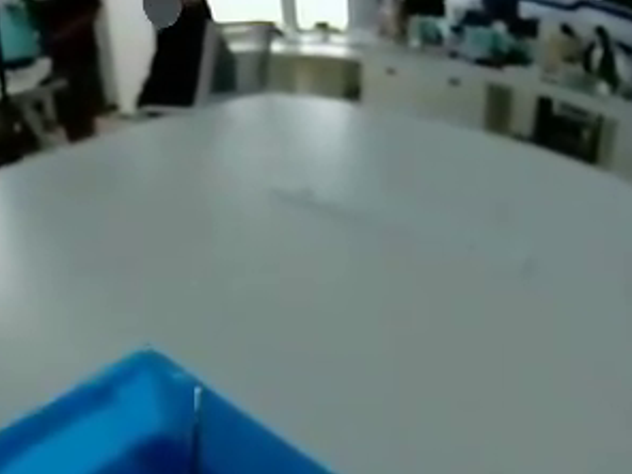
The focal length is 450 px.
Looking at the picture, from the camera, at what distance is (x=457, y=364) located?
286 millimetres

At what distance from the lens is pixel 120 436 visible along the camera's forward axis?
0.19 meters

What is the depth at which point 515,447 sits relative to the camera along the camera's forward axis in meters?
0.23

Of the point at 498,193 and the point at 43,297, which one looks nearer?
the point at 43,297

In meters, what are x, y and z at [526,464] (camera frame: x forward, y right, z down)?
(0.214, 0.128, 0.118)

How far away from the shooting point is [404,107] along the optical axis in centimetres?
257.5

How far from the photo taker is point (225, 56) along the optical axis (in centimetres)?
158.8

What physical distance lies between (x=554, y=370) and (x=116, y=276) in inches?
13.84

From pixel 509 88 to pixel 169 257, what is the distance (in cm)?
297.1

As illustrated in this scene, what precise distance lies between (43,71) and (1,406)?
2.35 m

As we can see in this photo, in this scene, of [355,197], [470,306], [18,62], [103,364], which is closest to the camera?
[103,364]

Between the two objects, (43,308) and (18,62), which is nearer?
(43,308)

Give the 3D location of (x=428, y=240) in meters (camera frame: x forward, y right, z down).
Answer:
(0.444, 0.113, 0.002)

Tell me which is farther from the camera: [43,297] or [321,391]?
[43,297]

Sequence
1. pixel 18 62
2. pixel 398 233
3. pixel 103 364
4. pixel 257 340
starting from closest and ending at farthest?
pixel 103 364, pixel 257 340, pixel 398 233, pixel 18 62

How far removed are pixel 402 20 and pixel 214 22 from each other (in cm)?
399.9

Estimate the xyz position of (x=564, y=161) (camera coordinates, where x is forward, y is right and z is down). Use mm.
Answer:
(799, 505, -154)

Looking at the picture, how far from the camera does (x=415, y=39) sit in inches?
190.85

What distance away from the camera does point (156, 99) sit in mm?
1636

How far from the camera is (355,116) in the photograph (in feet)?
3.08

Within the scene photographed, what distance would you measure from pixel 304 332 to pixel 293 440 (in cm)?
9.3

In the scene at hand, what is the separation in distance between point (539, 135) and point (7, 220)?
434.5cm

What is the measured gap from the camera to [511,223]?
0.50 meters
